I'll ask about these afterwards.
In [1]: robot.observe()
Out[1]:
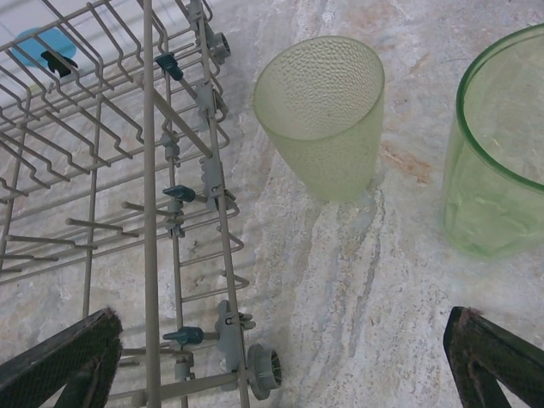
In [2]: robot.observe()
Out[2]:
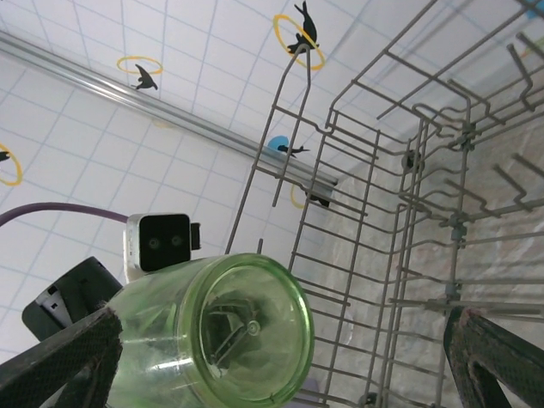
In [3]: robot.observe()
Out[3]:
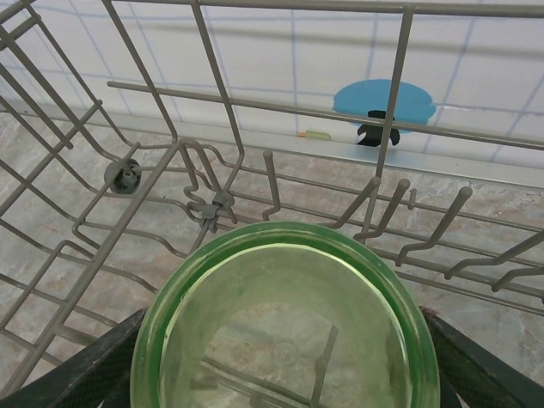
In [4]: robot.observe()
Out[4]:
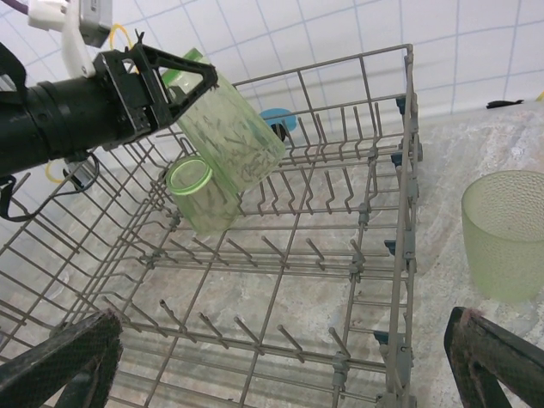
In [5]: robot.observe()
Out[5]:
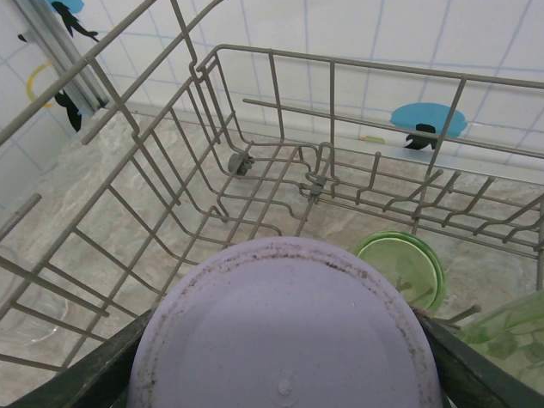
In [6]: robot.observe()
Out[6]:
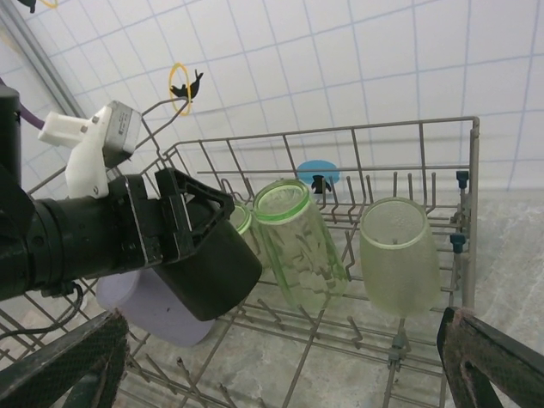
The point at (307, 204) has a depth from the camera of 32.4 centimetres.
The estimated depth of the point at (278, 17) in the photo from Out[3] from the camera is 27.1 centimetres.
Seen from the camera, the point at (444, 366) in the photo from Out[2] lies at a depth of 31.7 centimetres.
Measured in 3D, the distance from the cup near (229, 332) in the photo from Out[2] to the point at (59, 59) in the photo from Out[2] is 78.4 centimetres.
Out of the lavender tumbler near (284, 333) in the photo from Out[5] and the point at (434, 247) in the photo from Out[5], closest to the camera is the lavender tumbler near (284, 333) in the photo from Out[5].
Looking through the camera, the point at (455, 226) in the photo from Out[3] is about 25.9 centimetres away.
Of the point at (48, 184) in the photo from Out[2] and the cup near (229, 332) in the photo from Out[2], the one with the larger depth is the point at (48, 184) in the photo from Out[2].
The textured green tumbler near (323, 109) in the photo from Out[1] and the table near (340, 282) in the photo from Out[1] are 13.6 centimetres apart.
